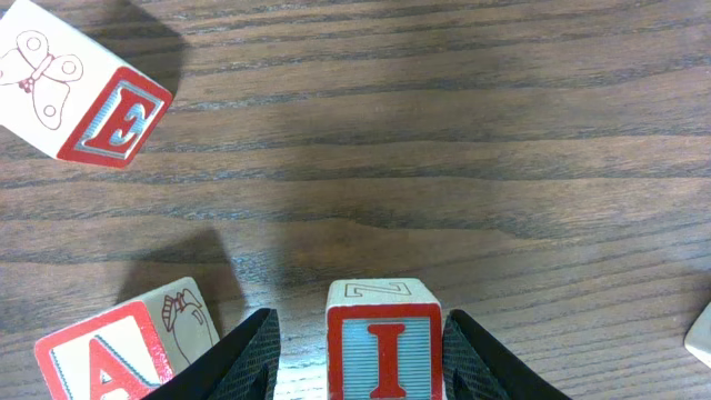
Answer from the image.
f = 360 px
The arm brings its fingertips to the white block near <119, 353> by translating the gripper 5.8 cm to the left, 0.1 cm down and 0.8 cm back.
